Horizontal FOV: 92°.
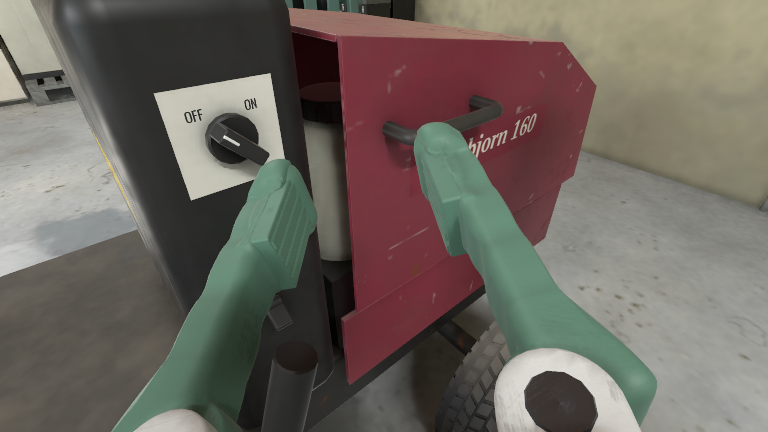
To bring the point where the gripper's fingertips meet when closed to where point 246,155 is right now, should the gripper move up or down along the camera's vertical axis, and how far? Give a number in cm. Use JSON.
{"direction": "up", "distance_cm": 2.7}

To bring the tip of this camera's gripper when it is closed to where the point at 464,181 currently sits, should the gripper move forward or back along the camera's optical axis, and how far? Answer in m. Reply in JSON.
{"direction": "back", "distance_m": 0.033}

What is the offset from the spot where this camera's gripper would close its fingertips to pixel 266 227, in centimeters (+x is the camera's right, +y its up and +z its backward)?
(-2.6, -1.7, 2.9)

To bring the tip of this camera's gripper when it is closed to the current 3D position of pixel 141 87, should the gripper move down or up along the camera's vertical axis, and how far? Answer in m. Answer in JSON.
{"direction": "up", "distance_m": 0.062}

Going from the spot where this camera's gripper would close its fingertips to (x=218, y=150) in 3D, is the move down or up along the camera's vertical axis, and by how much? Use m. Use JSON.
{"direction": "up", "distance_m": 0.031}

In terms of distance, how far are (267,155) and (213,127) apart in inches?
1.49

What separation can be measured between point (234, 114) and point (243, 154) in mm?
30

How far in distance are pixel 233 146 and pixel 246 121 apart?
0.027m

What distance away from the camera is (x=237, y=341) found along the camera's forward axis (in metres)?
0.087

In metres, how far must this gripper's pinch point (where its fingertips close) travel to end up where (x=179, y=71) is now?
0.166

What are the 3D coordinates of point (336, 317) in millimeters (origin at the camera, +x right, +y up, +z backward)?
(-65, -139, -506)

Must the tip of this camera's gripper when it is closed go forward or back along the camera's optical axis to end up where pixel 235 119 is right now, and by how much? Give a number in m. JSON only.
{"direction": "forward", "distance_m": 0.117}

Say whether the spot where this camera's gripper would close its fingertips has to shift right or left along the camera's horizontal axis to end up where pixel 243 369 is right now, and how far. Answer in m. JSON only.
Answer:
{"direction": "left", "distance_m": 0.026}

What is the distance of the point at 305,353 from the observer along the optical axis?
0.263 metres

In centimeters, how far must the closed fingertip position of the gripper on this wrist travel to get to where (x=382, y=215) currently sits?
24.4

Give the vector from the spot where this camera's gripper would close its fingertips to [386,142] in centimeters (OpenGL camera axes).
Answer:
(1.0, 5.4, -20.2)

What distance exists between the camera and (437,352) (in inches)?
36.31

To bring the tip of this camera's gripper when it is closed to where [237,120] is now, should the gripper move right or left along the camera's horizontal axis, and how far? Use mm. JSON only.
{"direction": "left", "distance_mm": 92}

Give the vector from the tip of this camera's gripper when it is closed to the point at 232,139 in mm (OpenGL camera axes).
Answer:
(-89, 36, -102)

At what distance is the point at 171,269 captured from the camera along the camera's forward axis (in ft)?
0.960
